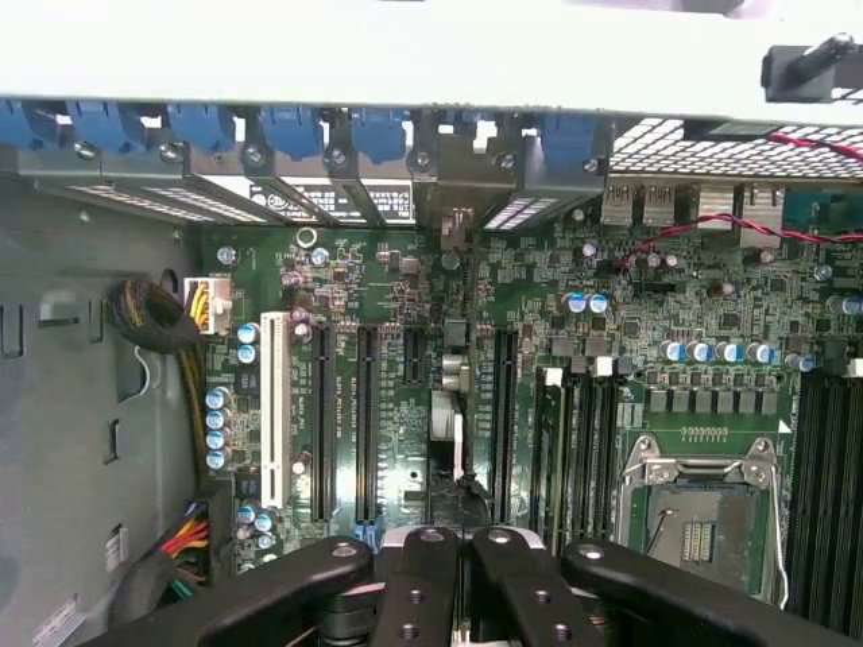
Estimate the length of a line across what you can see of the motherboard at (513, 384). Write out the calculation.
Physical size: about 27.4 cm
Edge pixels: (208, 366), (799, 401)
Apparent size = sqrt((799 - 208)^2 + (401 - 366)^2) = 592 px
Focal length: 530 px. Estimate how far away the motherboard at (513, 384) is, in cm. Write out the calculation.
Depth = focal length * physical size / apparent size = 530 * 27.4 / 592 = 24.5 cm
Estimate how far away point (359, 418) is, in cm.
24.3
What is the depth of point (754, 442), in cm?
24.6
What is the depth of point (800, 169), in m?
0.188
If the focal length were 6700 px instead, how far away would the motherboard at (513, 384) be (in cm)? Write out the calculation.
Depth = focal length * physical size / apparent size = 6700 * 27.4 / 592 = 310.1 cm
